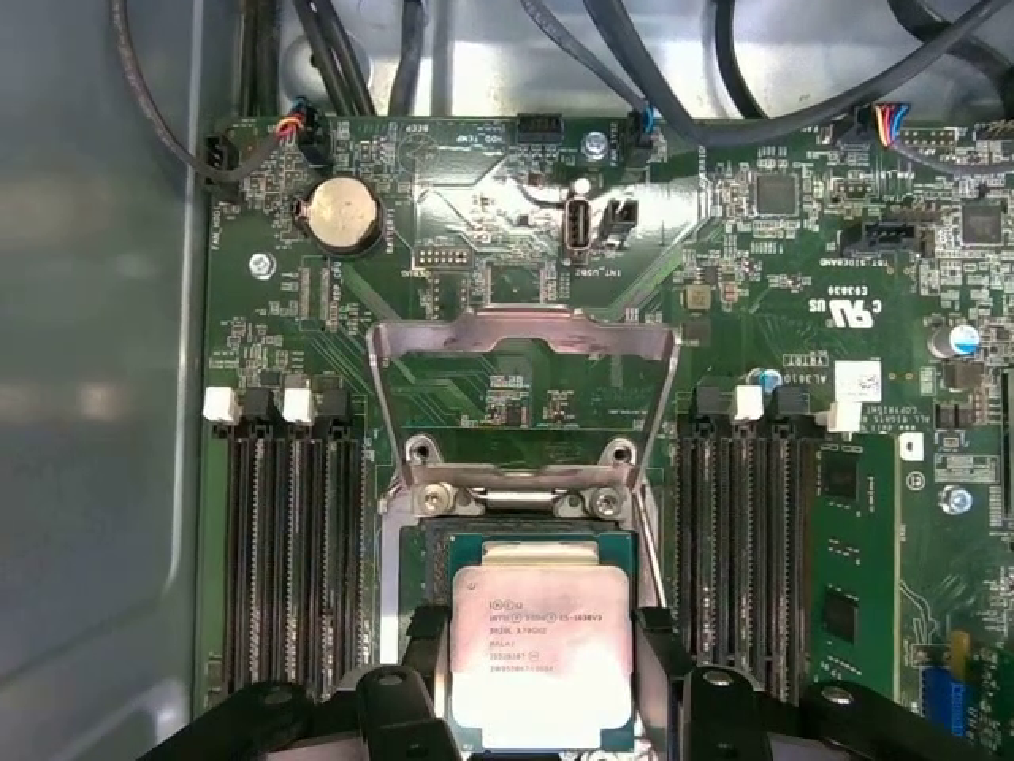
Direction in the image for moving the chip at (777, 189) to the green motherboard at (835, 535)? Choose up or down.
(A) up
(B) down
B

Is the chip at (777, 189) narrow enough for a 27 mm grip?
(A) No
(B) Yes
B

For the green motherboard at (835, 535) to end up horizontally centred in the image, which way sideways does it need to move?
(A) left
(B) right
A

